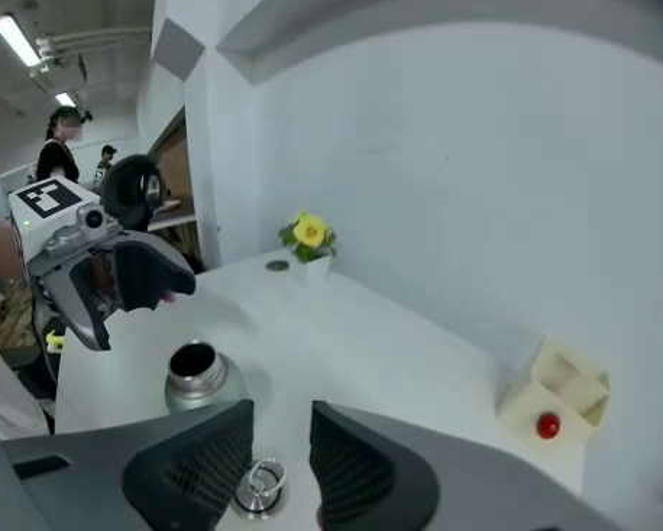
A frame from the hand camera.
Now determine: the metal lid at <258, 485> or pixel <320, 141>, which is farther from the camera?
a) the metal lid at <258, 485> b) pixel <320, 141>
b
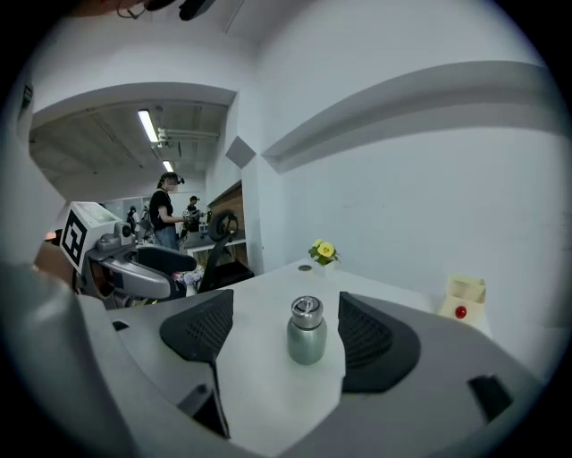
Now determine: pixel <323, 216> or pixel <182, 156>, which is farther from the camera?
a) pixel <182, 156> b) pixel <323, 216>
a
